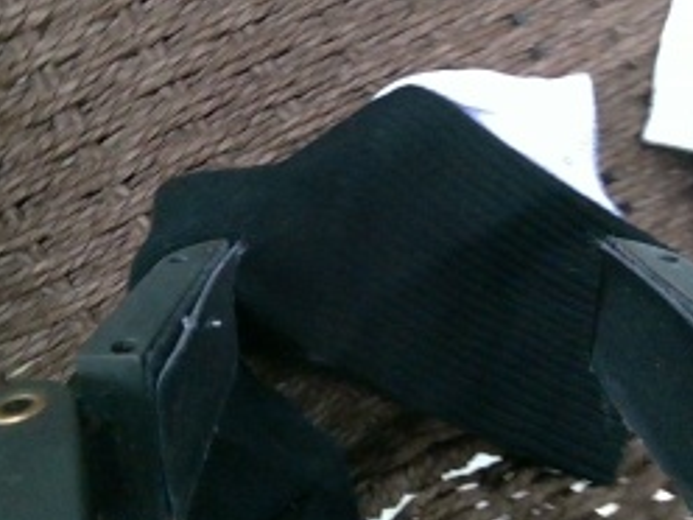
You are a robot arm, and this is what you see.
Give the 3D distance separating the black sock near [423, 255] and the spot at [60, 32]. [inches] 4.6
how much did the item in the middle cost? can't tell from the photo
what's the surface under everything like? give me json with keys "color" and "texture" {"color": "brown", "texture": "woven"}
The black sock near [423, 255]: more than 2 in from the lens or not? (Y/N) Y
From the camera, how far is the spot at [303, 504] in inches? 6.1
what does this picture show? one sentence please a black ribbed sock lies between two dark gripper fingers on a brown woven surface, with some white fabric partly tucked behind it and another white item at the top right edge.
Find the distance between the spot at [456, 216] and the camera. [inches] 6.1
